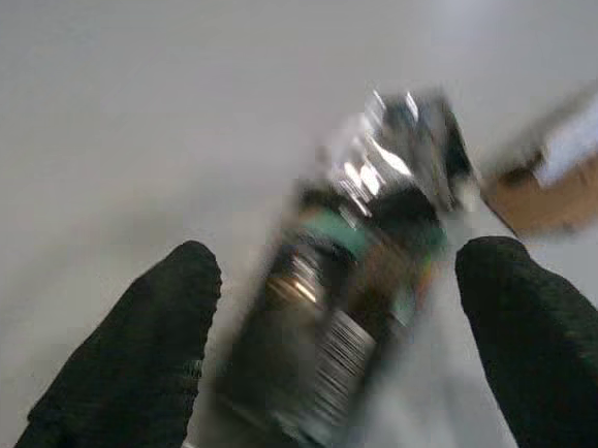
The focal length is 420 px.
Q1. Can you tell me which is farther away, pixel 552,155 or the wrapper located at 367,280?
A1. pixel 552,155

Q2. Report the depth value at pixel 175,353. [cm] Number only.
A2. 7

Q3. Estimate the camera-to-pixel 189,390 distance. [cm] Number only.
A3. 7

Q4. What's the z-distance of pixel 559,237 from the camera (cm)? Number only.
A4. 16

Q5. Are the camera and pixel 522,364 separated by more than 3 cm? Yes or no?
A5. yes

